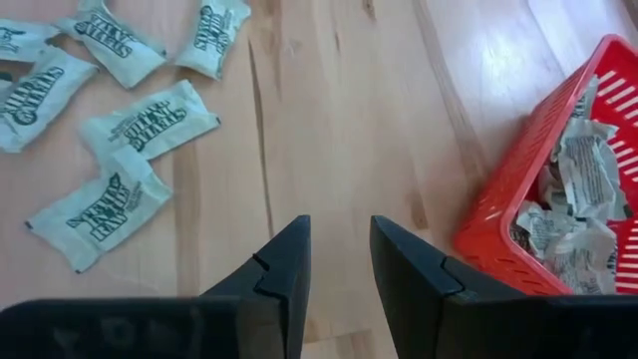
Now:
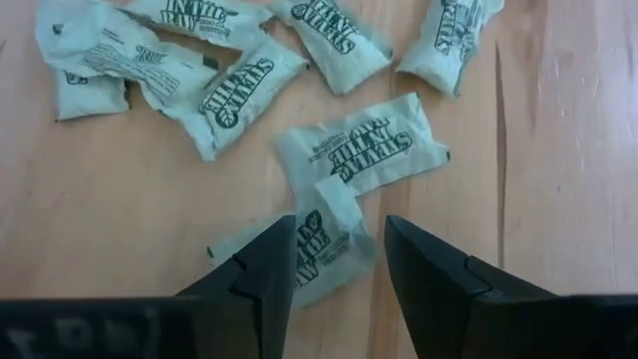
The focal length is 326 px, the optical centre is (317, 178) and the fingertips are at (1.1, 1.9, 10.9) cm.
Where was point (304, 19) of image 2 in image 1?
[86, 33]
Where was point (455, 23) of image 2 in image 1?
[210, 27]
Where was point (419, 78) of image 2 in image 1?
[190, 68]
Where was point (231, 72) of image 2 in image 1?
[24, 80]
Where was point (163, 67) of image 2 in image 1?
out of view
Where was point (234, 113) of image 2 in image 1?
[32, 112]
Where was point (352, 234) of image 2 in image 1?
[144, 183]
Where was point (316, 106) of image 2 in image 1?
[111, 98]
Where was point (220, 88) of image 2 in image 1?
[14, 94]
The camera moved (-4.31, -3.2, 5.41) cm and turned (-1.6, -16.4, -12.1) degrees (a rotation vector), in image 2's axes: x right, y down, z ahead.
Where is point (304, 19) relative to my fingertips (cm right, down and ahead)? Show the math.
Match in image 1: (86, 33)
Lens distortion: small
Without the rotation = (86, 33) rotated by (1.6, 16.4, 12.1) degrees = (233, 10)
Parallax in x = 233 - 304 = -71 px
Pixels from centre = 233 - 317 = -84 px
Depth = (focal length * move right - pixels from centre * move ahead) / parallax = (326 * (-4.31) - (-84) * 5.41) / (-71) = (-1405.06 - (-454.44)) / (-71) = -950.62 / (-71) = 13.4 cm
Right of the camera = (x - centre x) * depth / focal length = (304 - 317) * 13.4 / 326 = -0.5 cm
Down from the camera = (y - centre y) * depth / focal length = (19 - 178) * 13.4 / 326 = -6.5 cm
From the fingertips = (right, down, depth) - fingertips = (-0.5, -6.5, 13.4) - (1.1, 1.9, 10.9) = (-1.6, -8.4, 2.5) cm
Between the fingers? no
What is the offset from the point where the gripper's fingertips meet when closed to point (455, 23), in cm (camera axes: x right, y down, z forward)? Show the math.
Match in image 1: (210, 27)
Lens distortion: small
Without the rotation = (210, 27) rotated by (1.6, 16.4, 12.1) degrees = (339, 13)
Parallax in x = 339 - 455 = -116 px
Pixels from centre = 339 - 317 = 22 px
Depth = (focal length * move right - pixels from centre * move ahead) / parallax = (326 * (-4.31) - 22 * 5.41) / (-116) = (-1405.06 - 119.02) / (-116) = -1524.08 / (-116) = 13.1 cm
Right of the camera = (x - centre x) * depth / focal length = (455 - 317) * 13.1 / 326 = 5.5 cm
Down from the camera = (y - centre y) * depth / focal length = (23 - 178) * 13.1 / 326 = -6.2 cm
From the fingertips = (right, down, depth) - fingertips = (5.5, -6.2, 13.1) - (1.1, 1.9, 10.9) = (4.4, -8.1, 2.2) cm
Between the fingers? no
